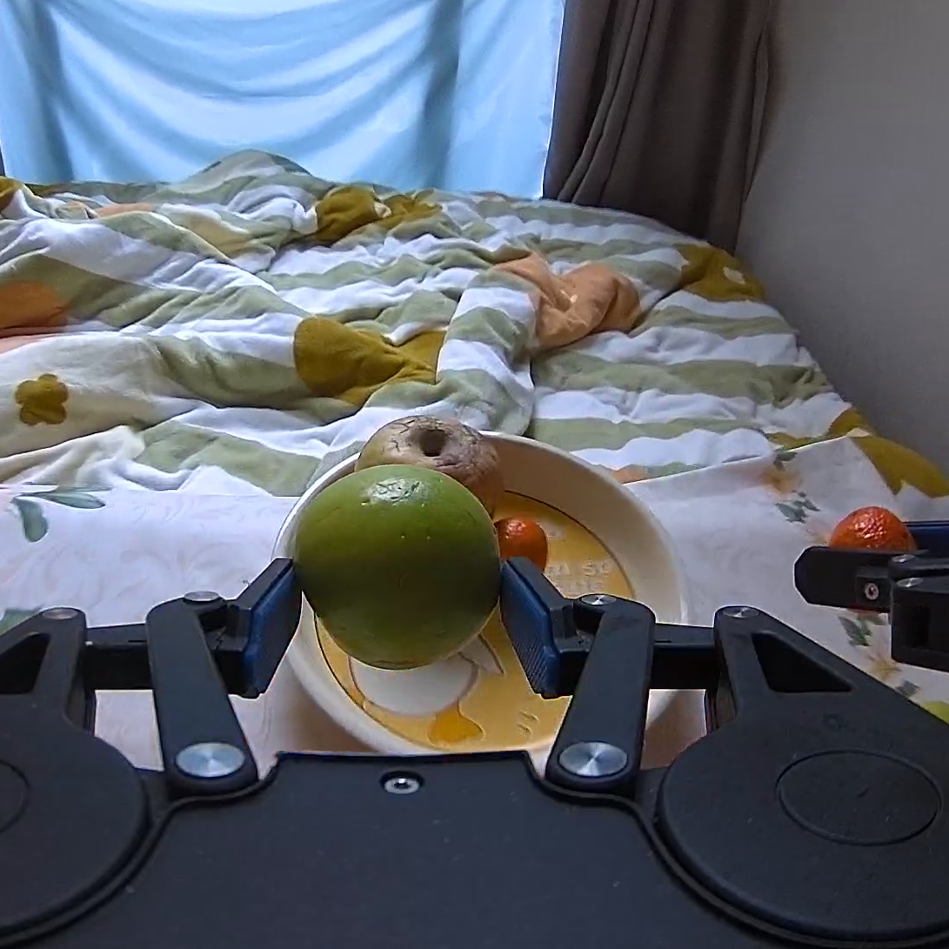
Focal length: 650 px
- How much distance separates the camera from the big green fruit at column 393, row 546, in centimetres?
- Maybe 13.0 centimetres.
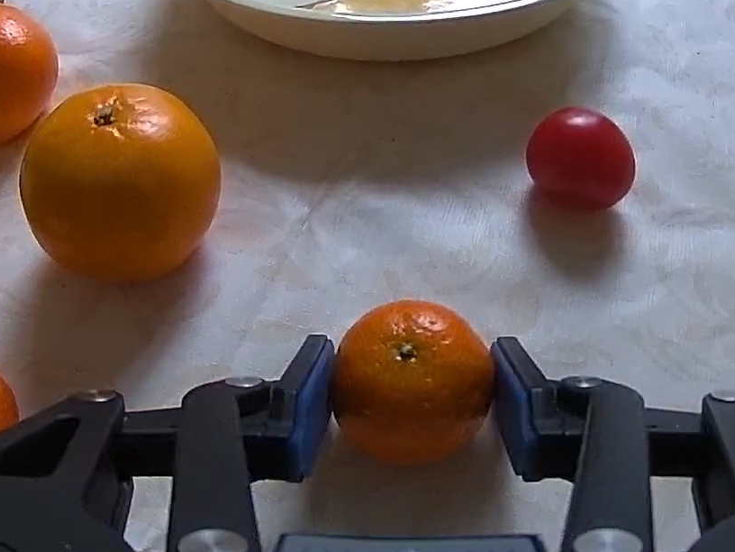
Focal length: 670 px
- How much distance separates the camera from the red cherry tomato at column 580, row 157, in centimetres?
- Maybe 18.8 centimetres.
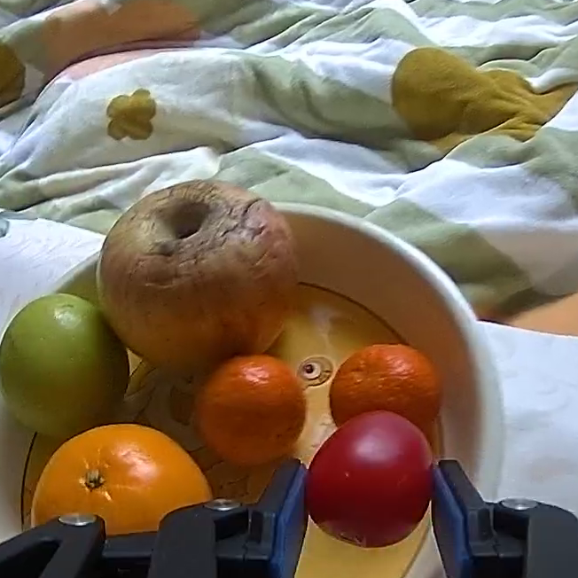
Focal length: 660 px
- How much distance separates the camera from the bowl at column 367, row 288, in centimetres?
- Maybe 24.6 centimetres.
